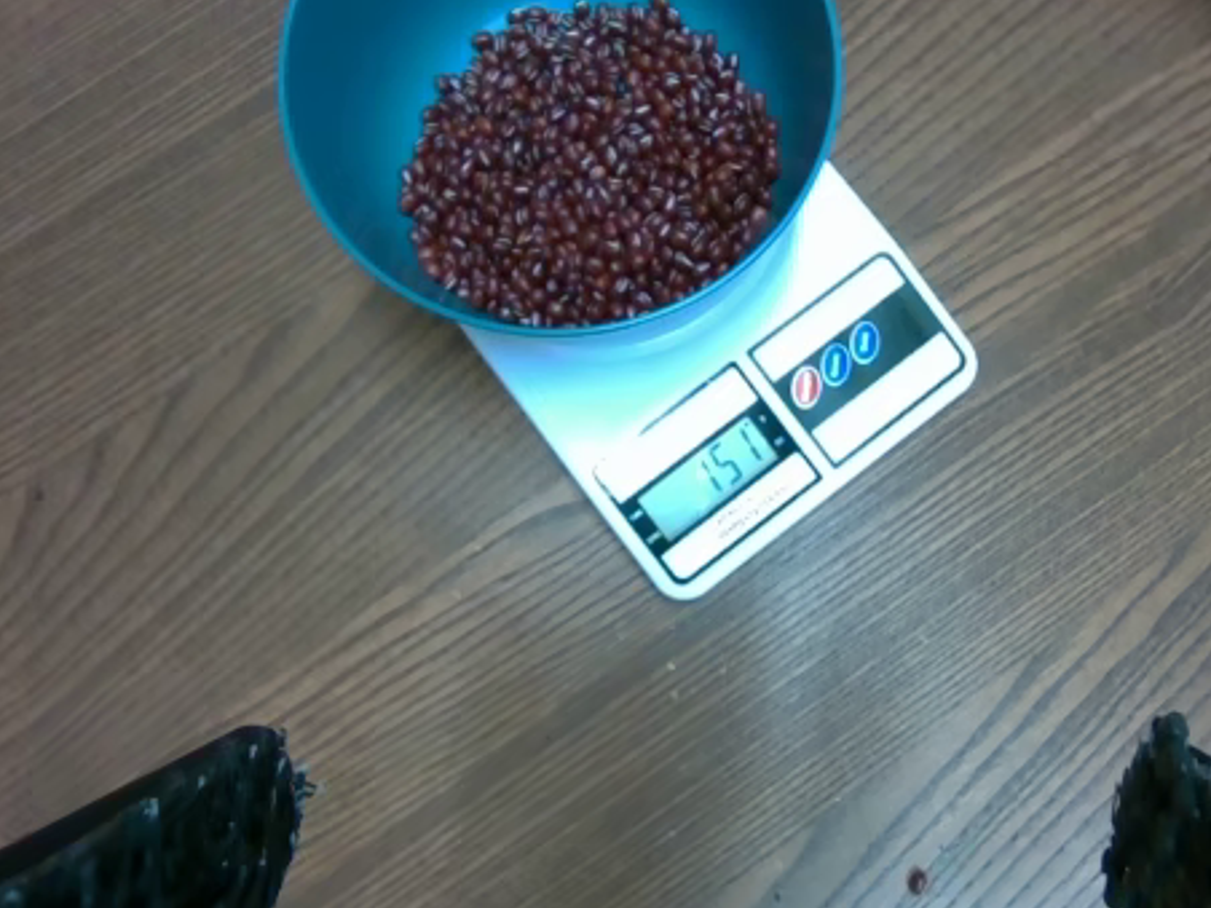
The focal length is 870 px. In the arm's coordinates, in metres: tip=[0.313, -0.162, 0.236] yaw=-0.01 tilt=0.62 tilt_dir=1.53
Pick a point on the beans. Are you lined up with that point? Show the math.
Beans: pixel (590, 162)
Where the gripper would land if lowered vertically: (706, 660)
Gap right in the image ~ -0.044 m
Gap up in the image ~ 0.177 m
Image right, in the arm's axes = (cos(yaw), sin(yaw)) = (cos(-0.01), sin(-0.01)) = (1.000, -0.010)
Image up, in the arm's axes = (-sin(yaw), cos(yaw)) = (0.010, 1.000)
Move = gap right * image right + gap up * image up = -0.044 * (1.000, -0.010) + 0.177 * (0.010, 1.000) = (-0.042, 0.177) m
Target = tip + move = (0.313, -0.162) + (-0.042, 0.177) = (0.271, 0.015) m
Length of the move = sqrt((-0.042)**2 + 0.177**2) = 0.182 m
Lined up (within 0.02 m)? 0.182 >= 0.02, so no
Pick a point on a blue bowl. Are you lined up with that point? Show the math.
Blue bowl: pixel (333, 178)
Where the gripper would land if lowered vertically: (706, 660)
Gap right in the image ~ -0.118 m
Gap up in the image ~ 0.150 m
Image right, in the arm's axes = (cos(yaw), sin(yaw)) = (cos(-0.01), sin(-0.01)) = (1.000, -0.010)
Image up, in the arm's axes = (-sin(yaw), cos(yaw)) = (0.010, 1.000)
Move = gap right * image right + gap up * image up = -0.118 * (1.000, -0.010) + 0.150 * (0.010, 1.000) = (-0.116, 0.151) m
Target = tip + move = (0.313, -0.162) + (-0.116, 0.151) = (0.197, -0.011) m
Length of the move = sqrt((-0.116)**2 + 0.151**2) = 0.190 m
Lined up (within 0.02 m)? 0.190 >= 0.02, so no
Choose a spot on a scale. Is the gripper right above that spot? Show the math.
Scale: pixel (893, 322)
Where the gripper would land if lowered vertically: (706, 660)
Gap right in the image ~ 0.071 m
Gap up in the image ~ 0.130 m
Image right, in the arm's axes = (cos(yaw), sin(yaw)) = (cos(-0.01), sin(-0.01)) = (1.000, -0.010)
Image up, in the arm's axes = (-sin(yaw), cos(yaw)) = (0.010, 1.000)
Move = gap right * image right + gap up * image up = 0.071 * (1.000, -0.010) + 0.130 * (0.010, 1.000) = (0.072, 0.129) m
Target = tip + move = (0.313, -0.162) + (0.072, 0.129) = (0.385, -0.033) m
Length of the move = sqrt(0.072**2 + 0.129**2) = 0.148 m
Lined up (within 0.02 m)? 0.148 >= 0.02, so no
